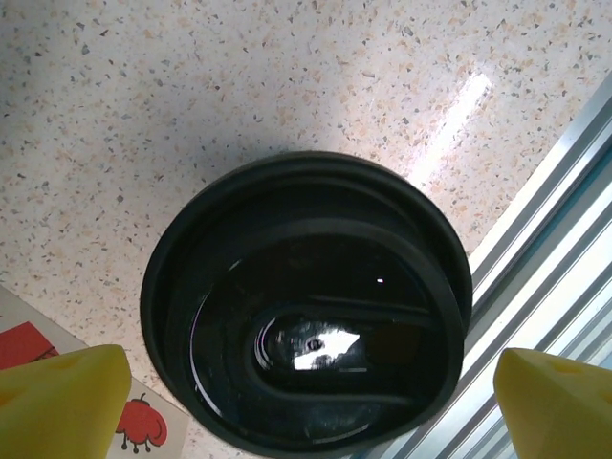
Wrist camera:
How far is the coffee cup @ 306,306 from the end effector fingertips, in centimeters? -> Looks like 1.8 centimeters.
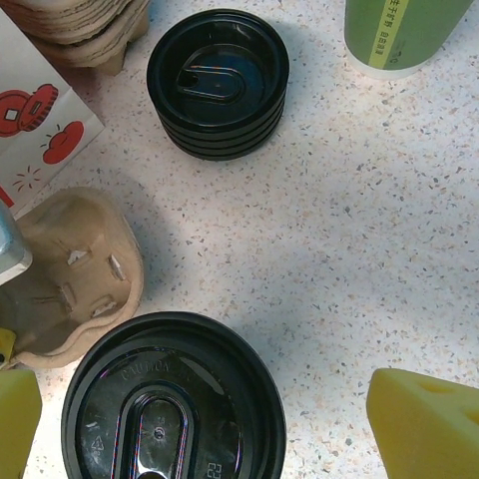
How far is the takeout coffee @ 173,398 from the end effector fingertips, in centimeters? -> Looks like 5.3 centimeters.
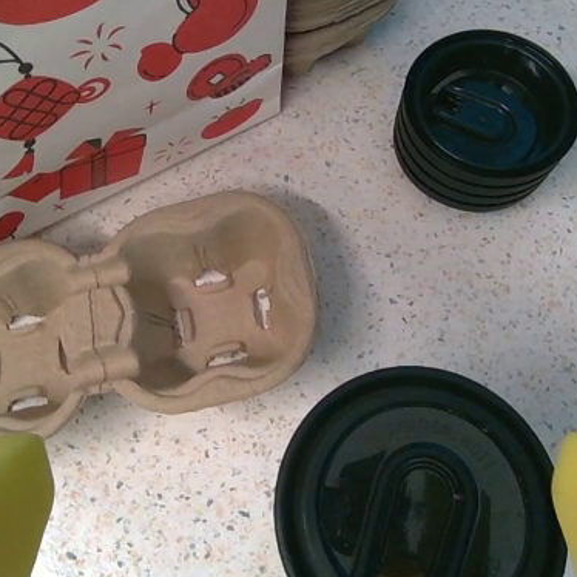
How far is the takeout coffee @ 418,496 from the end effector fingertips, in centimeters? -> Looks like 10.0 centimeters.
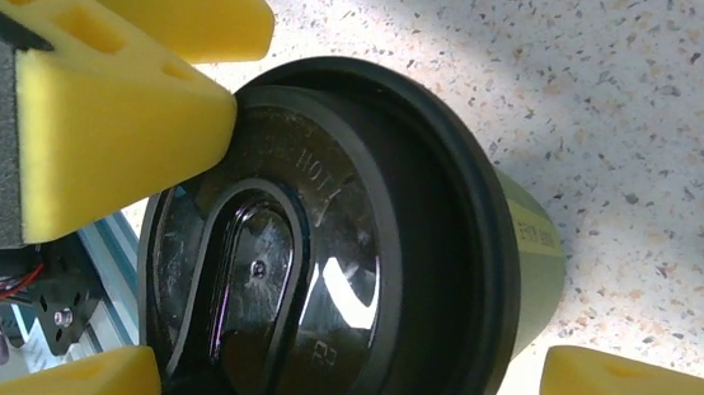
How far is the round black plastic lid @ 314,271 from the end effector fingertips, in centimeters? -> Looks like 2.4 centimeters.
